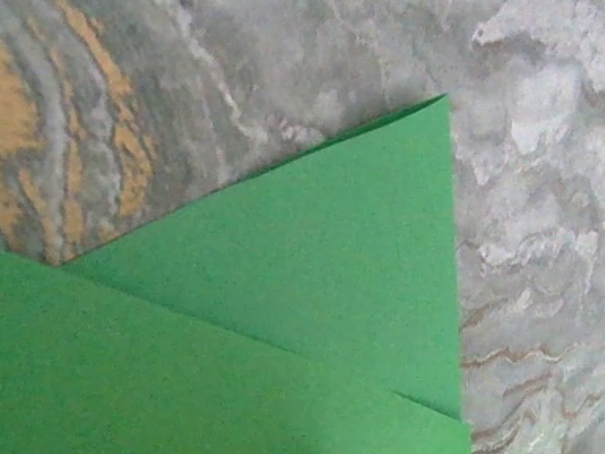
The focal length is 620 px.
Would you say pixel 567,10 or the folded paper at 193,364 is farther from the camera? Farther: pixel 567,10
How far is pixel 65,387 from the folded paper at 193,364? Estimated: 1.4 cm.
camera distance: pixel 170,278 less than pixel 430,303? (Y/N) Y
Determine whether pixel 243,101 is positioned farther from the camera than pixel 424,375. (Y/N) N
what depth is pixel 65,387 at Depth: 5.7 cm.
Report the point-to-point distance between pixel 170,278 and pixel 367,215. Approximately 3.0 cm.
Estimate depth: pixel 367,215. Depth: 8.3 cm.
